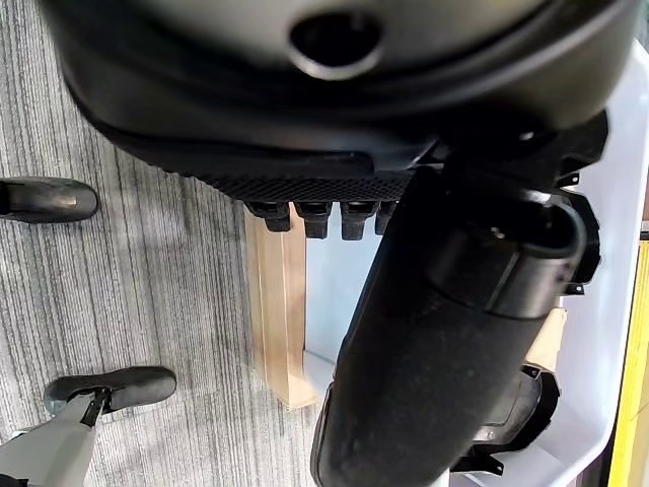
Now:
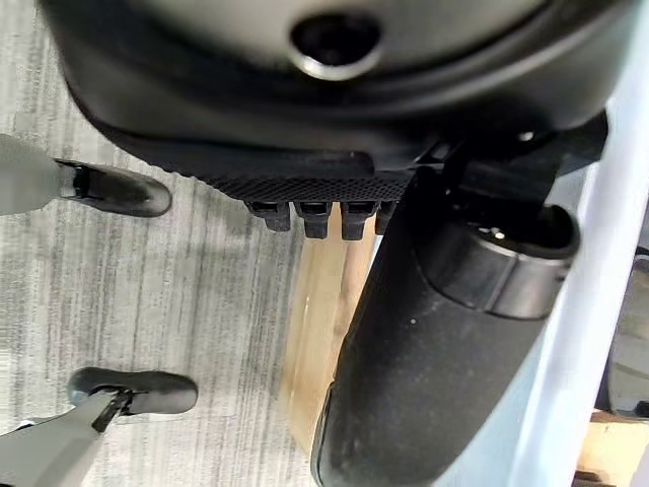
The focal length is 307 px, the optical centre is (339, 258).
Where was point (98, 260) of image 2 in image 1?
[40, 272]
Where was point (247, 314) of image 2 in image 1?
[206, 295]
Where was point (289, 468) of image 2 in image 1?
[281, 425]
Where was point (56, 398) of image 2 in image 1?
[35, 413]
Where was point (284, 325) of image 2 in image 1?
[246, 299]
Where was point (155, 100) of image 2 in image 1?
on the gripper
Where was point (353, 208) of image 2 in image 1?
on the gripper
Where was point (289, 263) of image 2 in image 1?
[235, 238]
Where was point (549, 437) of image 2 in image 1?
hidden
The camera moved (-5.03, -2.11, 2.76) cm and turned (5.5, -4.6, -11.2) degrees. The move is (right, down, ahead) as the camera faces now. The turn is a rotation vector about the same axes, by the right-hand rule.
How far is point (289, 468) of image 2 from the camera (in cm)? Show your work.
In image 1: (281, 425)
Lens distortion: small
With the camera's turn undone = (281, 425) rotated by (-5.5, 4.6, 11.2) degrees = (268, 449)
Disparity in x = 268 − 289 = -21 px
Pixels from centre = 268 − 339 = -71 px
Depth = (focal length × move right − pixels from centre × move ahead) / disparity = (307 × (-5.03) − (-71) × 2.76) / (-21) = (-1544.21 − (-195.96)) / (-21) = -1348.25 / (-21) = 64.2 cm
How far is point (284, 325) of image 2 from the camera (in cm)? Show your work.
In image 1: (246, 299)
Lens distortion: small
With the camera's turn undone = (246, 299) rotated by (-5.5, 4.6, 11.2) degrees = (262, 312)
Disparity in x = 262 − 284 = -22 px
Pixels from centre = 262 − 339 = -77 px
Depth = (focal length × move right − pixels from centre × move ahead) / disparity = (307 × (-5.03) − (-77) × 2.76) / (-22) = (-1544.21 − (-212.52)) / (-22) = -1331.69 / (-22) = 60.5 cm
